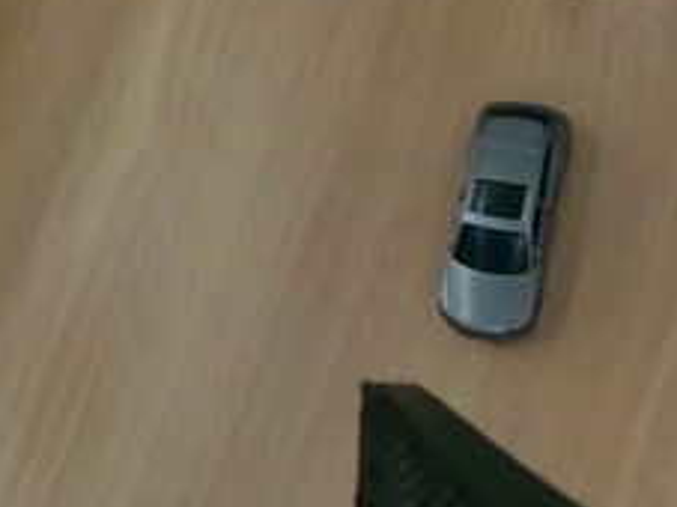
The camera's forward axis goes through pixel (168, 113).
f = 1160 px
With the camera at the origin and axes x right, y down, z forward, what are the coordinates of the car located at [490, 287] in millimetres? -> 86, 47, 310
